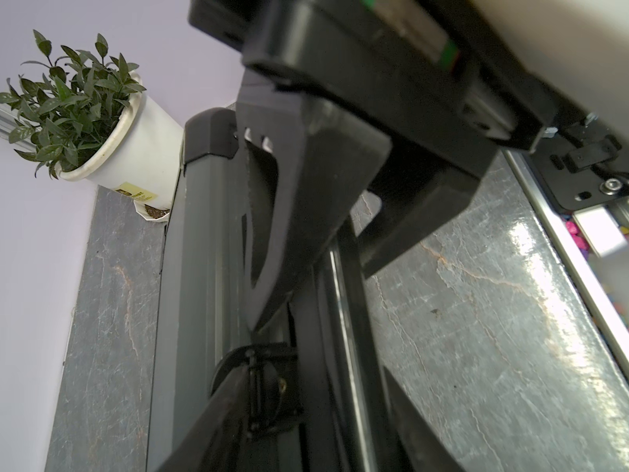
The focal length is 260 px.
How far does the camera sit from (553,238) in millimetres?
237

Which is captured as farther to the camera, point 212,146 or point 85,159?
point 85,159

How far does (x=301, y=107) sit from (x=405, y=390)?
0.861ft

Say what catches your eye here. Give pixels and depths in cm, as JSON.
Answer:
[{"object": "round black latch", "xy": [262, 388], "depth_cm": 8.4}]

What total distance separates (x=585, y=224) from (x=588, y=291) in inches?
2.07

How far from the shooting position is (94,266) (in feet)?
1.630

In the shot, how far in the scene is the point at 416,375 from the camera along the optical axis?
24.4cm

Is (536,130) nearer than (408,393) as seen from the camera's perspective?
Yes

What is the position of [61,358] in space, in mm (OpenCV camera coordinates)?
(-456, 206, 457)

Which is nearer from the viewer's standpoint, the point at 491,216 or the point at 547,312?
the point at 547,312

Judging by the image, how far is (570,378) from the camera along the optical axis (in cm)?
20.6

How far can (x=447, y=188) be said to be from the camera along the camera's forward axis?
73mm

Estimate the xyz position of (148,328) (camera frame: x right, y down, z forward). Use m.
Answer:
(-0.252, 0.131, 0.392)

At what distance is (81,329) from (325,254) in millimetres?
584

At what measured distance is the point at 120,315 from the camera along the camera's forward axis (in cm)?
42.6

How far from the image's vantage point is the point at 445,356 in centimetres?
24.0

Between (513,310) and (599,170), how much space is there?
0.130 meters

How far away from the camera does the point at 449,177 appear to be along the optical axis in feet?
0.234
